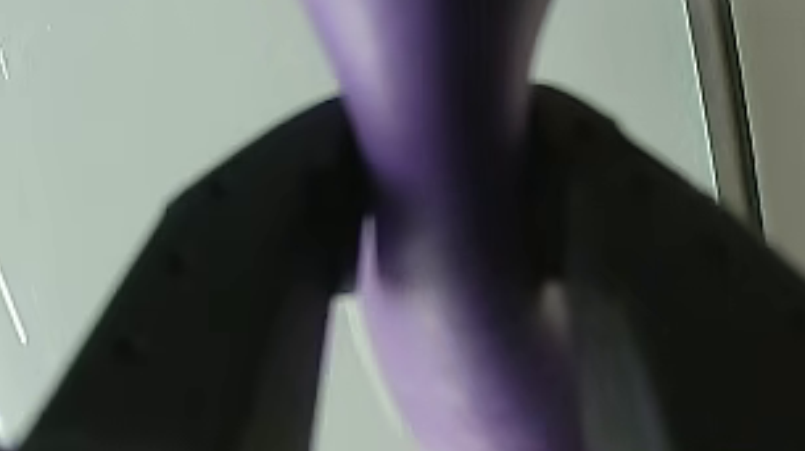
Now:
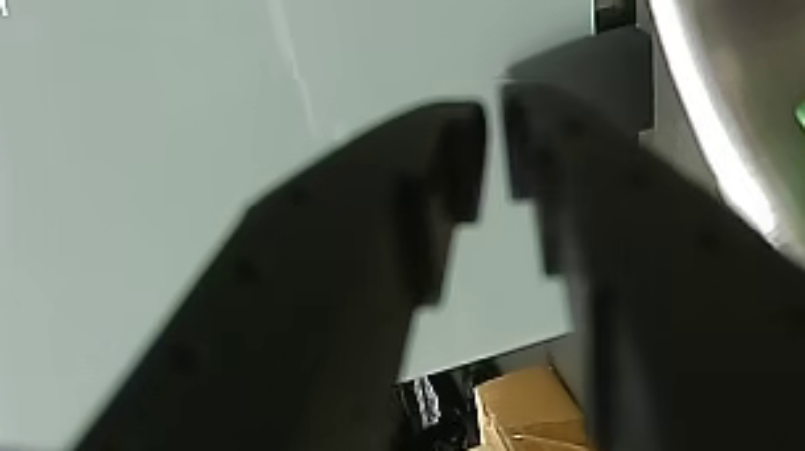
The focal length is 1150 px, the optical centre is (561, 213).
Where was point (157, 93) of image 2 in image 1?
out of view
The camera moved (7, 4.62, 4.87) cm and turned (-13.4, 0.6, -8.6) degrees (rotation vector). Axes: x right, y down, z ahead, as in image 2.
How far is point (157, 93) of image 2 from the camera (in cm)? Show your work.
In image 1: out of view, so can't triangulate
Depth ≈ 47.1 cm
